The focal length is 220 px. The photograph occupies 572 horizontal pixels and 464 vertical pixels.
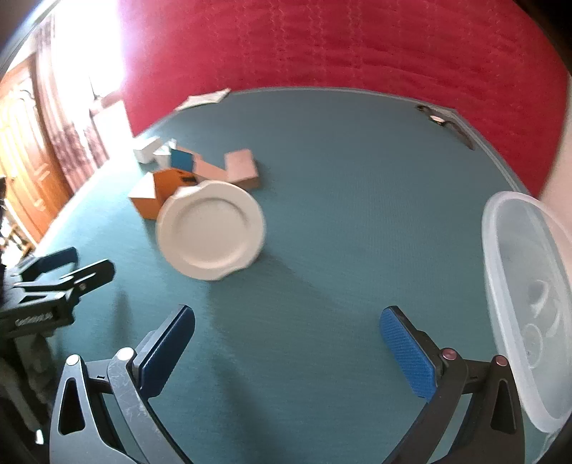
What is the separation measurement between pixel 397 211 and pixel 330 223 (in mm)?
60

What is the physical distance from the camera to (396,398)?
0.08m

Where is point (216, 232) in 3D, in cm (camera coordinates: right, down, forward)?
(-4.2, -0.6, 12.6)

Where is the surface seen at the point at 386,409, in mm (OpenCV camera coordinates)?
(52, 87, 81)

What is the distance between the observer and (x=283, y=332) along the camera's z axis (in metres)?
0.12

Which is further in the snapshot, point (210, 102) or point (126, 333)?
point (210, 102)

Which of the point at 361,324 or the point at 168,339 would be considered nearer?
the point at 168,339

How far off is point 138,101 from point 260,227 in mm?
955

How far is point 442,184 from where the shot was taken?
187 mm

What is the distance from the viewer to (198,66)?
490 mm

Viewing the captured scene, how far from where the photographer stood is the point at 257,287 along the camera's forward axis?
0.450 ft

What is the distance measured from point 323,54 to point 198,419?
0.68m

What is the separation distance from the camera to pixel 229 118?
0.36 meters

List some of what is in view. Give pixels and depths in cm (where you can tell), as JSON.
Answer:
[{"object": "white plate", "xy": [211, 230], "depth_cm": 12.5}, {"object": "clear plastic container", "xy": [524, 303]}]

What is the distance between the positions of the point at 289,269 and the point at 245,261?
0.03 m

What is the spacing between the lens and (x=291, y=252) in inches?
5.96

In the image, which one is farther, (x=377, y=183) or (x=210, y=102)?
(x=210, y=102)

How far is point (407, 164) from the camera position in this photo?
213mm
